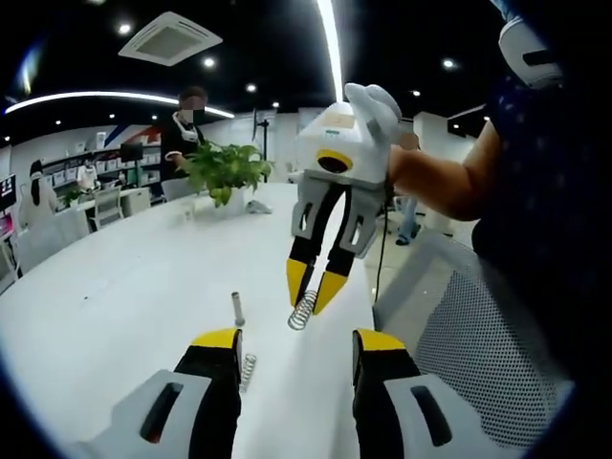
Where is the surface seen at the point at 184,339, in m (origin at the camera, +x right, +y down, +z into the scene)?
(-0.174, 0.151, 0.232)

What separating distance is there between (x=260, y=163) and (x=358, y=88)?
0.726m

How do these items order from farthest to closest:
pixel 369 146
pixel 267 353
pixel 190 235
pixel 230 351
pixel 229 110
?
pixel 229 110
pixel 190 235
pixel 267 353
pixel 369 146
pixel 230 351

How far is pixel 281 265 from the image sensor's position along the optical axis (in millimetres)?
465

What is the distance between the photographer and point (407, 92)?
3043mm

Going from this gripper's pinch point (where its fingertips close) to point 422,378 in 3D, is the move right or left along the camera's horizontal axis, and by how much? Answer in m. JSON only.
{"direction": "right", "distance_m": 0.041}

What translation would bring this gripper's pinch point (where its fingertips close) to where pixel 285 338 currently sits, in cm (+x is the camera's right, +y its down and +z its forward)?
(-2.8, 8.6, 14.7)

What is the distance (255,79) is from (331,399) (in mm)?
4572

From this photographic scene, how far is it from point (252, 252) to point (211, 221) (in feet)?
1.221

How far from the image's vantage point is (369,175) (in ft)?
0.473

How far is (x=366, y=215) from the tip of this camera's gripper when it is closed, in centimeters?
10.9

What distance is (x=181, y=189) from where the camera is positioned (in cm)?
124.6

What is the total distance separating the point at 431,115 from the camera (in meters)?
3.364

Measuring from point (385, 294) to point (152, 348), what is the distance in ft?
1.272

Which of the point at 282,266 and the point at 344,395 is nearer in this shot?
the point at 344,395

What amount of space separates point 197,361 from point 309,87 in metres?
4.731

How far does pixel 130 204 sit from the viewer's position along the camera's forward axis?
2167 mm

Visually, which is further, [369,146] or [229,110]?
[229,110]

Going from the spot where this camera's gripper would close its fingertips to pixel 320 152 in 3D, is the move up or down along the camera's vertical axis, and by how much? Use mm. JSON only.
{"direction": "up", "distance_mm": 118}

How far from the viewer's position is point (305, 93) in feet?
12.274

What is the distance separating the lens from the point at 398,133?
4.85 inches

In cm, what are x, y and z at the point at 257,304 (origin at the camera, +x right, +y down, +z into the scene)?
(-7.8, 11.6, 33.0)

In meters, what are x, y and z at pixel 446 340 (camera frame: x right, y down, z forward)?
(0.169, 0.122, 0.171)

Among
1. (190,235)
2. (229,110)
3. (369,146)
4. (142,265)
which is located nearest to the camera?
(369,146)

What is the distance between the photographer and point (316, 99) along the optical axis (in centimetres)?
402.8

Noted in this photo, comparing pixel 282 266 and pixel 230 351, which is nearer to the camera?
pixel 230 351

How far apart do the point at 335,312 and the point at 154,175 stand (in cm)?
511.7
